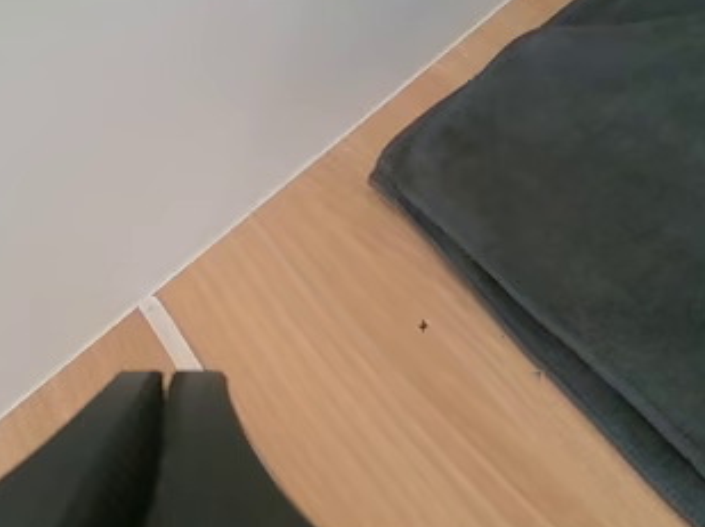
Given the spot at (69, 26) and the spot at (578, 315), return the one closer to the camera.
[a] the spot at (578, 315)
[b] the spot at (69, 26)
b
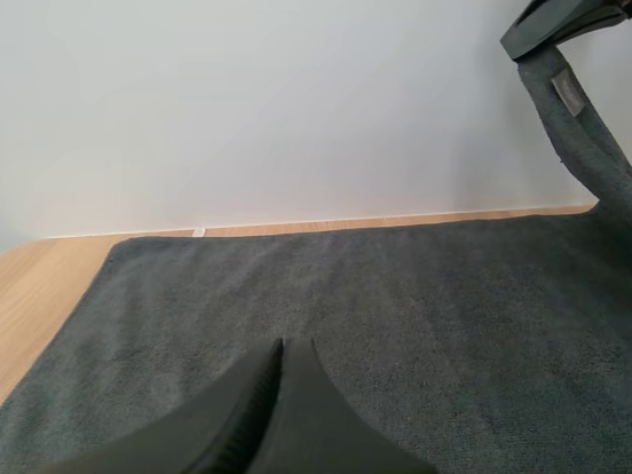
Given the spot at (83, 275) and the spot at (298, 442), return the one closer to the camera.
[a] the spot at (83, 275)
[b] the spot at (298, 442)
b
